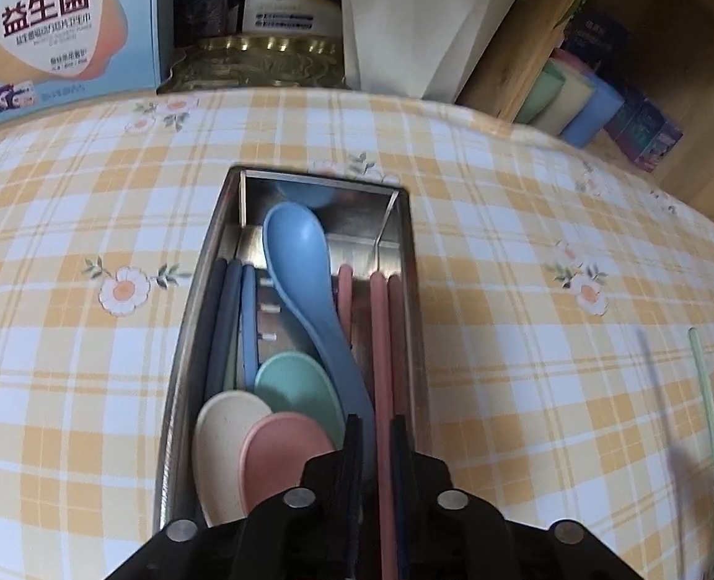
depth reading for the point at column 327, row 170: 260 mm
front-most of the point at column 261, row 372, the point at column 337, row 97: The point at column 261, row 372
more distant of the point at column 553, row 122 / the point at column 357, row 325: The point at column 553, row 122
